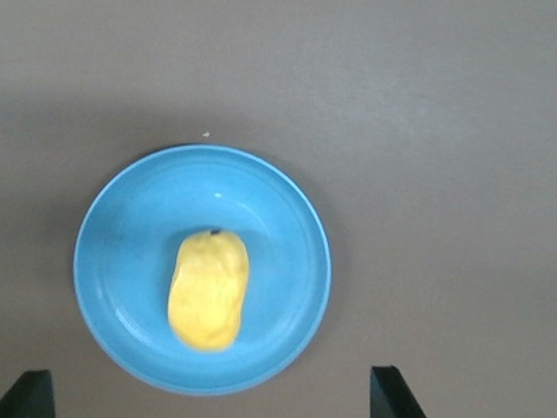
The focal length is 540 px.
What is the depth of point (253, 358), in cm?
42.2
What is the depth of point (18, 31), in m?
0.409
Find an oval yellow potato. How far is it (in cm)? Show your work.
Location: (207, 289)
Endpoints: (197, 349), (219, 231)
Apparent span = sqrt((219 - 197)**2 + (349 - 231)**2) = 120 px
True span ~ 8.6 cm
Distance = focal length * true span / apparent span = 540 * 8.6 / 120 = 38.7 cm
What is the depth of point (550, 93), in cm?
40.6
